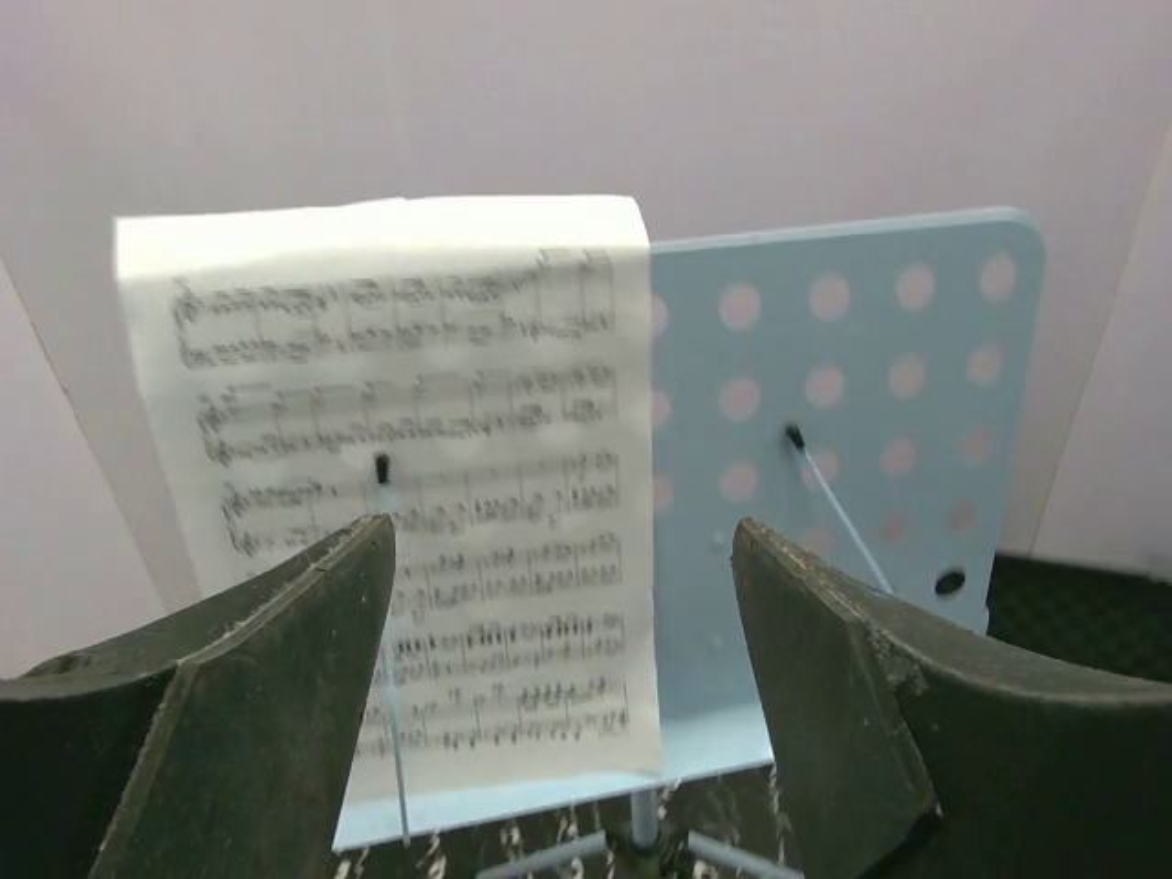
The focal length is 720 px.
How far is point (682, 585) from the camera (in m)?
0.352
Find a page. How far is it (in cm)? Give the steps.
Pixel: (462, 339)
Opposite edges: (179, 513), (651, 480)
Apparent size = √((651 - 179)² + (513 - 480)²) = 473 px
Actual size ≈ 20.5 cm
Distance from the camera = focal length × actual size / apparent size = 720 × 20.5 / 473 = 31.2 cm
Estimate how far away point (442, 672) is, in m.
0.354
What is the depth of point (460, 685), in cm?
35.7
